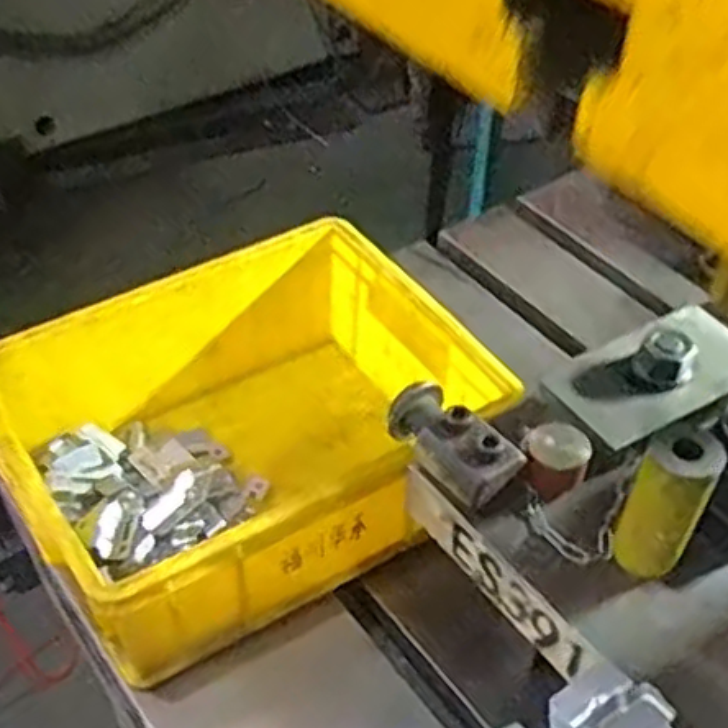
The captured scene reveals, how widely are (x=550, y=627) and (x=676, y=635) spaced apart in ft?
0.241

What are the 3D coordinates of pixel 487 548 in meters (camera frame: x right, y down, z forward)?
(0.079, 0.119, 0.588)

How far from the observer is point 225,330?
2.687 ft

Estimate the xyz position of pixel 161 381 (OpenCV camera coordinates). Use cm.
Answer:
(-17.5, 1.7, 80.6)

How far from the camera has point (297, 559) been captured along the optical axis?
2.146ft

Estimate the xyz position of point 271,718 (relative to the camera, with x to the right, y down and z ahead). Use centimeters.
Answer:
(-6.4, 24.6, 62.0)

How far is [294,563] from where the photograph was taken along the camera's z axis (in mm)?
655

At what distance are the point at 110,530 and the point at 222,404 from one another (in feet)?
0.610

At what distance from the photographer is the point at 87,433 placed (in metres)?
0.759

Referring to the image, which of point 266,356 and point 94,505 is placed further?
point 266,356

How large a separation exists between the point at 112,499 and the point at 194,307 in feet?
0.600

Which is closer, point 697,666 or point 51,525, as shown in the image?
point 697,666

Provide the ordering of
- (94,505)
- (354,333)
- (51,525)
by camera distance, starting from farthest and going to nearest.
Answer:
(354,333) > (94,505) > (51,525)

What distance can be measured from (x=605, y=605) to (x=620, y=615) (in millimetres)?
10

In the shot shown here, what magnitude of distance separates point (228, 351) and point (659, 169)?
633mm

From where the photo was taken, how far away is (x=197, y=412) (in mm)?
837

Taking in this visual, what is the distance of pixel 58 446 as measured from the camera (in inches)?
29.65

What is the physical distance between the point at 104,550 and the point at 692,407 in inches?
16.68

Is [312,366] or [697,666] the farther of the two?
[312,366]

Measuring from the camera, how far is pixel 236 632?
657 mm

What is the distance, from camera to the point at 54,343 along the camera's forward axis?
730 mm

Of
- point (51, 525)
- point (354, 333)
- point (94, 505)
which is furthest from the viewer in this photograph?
point (354, 333)

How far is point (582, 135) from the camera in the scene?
0.243m
